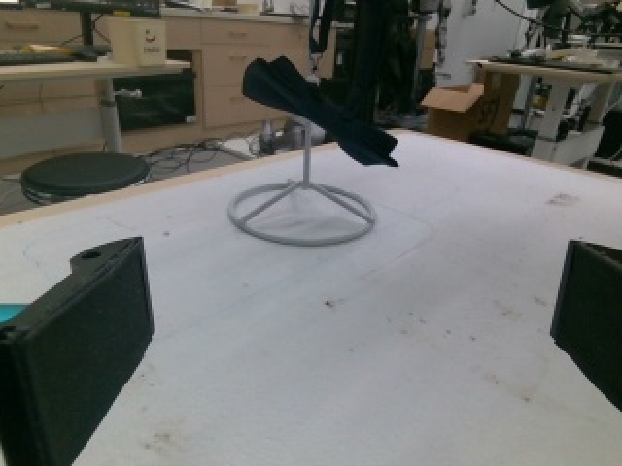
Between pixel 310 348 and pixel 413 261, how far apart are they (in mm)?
131

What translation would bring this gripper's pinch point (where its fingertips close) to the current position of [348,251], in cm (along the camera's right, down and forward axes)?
(2.1, 0.7, 22.5)

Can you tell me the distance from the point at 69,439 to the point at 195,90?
297.4 centimetres

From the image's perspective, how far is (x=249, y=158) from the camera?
262.5 cm

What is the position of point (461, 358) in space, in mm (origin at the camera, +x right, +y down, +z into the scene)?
(84, 70, 234)

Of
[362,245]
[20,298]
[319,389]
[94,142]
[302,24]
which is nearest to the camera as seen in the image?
[319,389]

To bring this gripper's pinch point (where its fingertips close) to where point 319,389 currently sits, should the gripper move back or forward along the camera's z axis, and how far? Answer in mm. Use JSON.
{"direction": "forward", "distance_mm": 96}

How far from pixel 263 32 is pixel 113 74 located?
1.78 m

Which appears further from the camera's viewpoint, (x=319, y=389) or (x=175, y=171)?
(x=175, y=171)

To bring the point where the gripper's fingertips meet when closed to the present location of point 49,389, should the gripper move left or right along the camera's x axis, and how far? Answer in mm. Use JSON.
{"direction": "left", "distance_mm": 44}

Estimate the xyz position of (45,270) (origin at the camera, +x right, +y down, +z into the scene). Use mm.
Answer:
(-182, 26, 288)

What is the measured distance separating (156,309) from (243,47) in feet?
9.58

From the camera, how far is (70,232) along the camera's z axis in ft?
1.11

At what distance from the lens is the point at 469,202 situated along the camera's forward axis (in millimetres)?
452

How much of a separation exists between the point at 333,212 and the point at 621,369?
333 millimetres

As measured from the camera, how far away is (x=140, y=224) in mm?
357

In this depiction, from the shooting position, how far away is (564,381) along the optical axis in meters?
0.22

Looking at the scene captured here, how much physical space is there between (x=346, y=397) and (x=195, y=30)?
2.81 metres

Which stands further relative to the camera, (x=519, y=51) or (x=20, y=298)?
(x=519, y=51)

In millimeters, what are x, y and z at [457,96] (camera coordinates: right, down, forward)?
(749, -700, 2151)

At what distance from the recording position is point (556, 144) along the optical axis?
189.2 cm

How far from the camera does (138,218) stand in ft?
1.20

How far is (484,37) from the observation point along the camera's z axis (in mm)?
3505

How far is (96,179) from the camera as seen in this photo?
1069mm

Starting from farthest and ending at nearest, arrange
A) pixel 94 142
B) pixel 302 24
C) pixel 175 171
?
pixel 302 24 → pixel 175 171 → pixel 94 142

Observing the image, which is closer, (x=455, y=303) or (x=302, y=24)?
(x=455, y=303)

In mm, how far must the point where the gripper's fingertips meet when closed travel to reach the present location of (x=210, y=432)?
118
